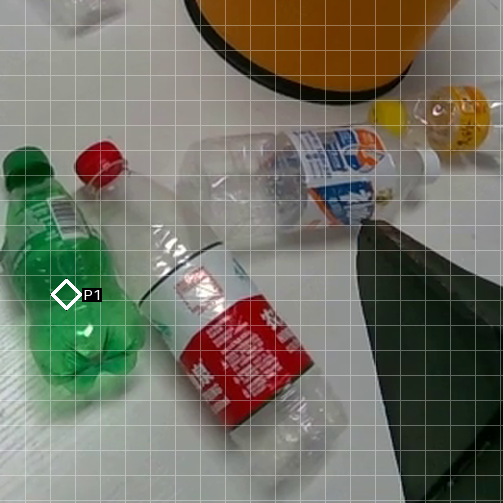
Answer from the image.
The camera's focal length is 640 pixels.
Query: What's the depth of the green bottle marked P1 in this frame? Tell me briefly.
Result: Roughly 345 mm from the viewpoint.
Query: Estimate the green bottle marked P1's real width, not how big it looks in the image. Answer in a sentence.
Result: It measures about 56 mm.
